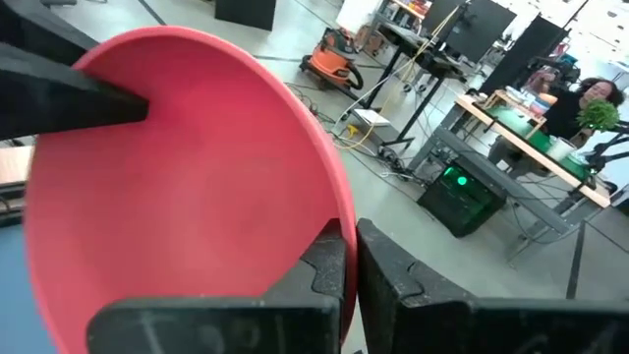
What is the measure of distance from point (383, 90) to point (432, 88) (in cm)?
78.4

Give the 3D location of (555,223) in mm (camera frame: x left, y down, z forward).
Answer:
(-1636, 310, 2138)

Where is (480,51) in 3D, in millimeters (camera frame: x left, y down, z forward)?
(-1218, -931, 2327)

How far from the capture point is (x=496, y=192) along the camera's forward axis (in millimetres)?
2171

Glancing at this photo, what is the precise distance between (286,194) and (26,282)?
1.773 feet

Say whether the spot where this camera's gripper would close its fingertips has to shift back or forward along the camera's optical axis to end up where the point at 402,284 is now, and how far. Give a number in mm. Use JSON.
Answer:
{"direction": "back", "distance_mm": 47}

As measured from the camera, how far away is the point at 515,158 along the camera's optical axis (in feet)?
8.525

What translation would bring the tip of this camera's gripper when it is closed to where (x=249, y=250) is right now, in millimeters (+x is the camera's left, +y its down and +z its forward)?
(44, 18, 52)

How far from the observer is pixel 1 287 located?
0.449 meters

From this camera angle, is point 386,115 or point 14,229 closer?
point 14,229

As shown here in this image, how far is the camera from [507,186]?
2194 mm

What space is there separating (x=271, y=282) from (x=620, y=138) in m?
2.936

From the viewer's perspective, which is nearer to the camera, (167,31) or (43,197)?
(167,31)

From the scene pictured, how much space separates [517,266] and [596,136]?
111.2 centimetres

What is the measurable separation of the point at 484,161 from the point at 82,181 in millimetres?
2548

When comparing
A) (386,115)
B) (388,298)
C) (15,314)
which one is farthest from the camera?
(386,115)

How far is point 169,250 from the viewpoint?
163 millimetres

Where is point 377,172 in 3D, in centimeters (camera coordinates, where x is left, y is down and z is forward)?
(-53.7, -4.6, 271.5)

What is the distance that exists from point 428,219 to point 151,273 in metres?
2.567

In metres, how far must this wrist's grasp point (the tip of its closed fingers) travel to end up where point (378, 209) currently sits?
2.293

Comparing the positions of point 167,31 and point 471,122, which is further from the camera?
point 471,122

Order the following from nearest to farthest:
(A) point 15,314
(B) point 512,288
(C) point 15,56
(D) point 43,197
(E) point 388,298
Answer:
(E) point 388,298 → (C) point 15,56 → (D) point 43,197 → (A) point 15,314 → (B) point 512,288

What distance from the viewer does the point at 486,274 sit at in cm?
229.4

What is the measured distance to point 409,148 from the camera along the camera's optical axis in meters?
3.073

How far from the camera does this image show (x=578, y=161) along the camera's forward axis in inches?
82.61

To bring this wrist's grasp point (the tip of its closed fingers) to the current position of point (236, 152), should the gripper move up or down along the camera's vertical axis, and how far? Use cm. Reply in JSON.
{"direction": "up", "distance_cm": 3.1}

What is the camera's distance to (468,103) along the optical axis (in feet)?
7.479
